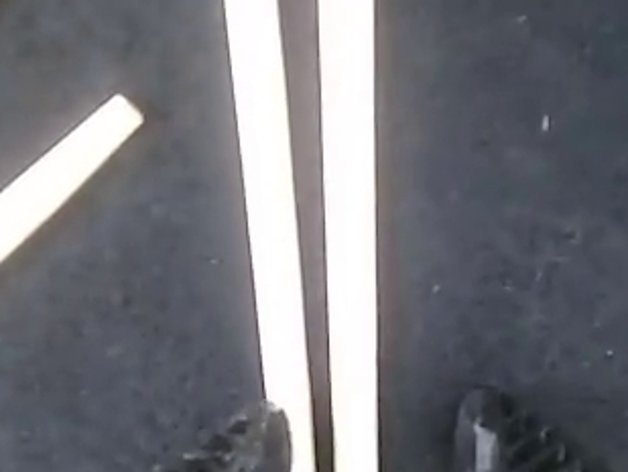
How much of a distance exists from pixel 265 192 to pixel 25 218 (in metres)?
0.031

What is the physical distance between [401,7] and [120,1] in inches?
1.28

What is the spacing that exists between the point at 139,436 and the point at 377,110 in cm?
5.8

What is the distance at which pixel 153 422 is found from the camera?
13.2 cm

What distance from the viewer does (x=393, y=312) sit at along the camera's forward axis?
0.407 ft

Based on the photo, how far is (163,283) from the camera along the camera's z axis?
124 millimetres

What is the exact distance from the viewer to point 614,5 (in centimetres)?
10.9

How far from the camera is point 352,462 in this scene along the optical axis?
132 mm

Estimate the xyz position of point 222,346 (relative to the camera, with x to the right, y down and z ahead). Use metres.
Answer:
(-0.013, 0.015, 0.127)

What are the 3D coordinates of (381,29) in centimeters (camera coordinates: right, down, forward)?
(0.8, -2.4, 11.1)

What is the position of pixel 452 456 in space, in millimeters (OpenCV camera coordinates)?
(20, 32, 131)

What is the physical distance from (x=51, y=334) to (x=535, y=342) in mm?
66

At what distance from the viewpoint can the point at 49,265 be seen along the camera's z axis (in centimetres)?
12.3

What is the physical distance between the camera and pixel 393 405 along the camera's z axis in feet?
0.425

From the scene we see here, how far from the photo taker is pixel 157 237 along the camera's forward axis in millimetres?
122

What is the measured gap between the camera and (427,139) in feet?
0.378

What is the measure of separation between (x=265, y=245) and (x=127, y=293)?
2.0cm
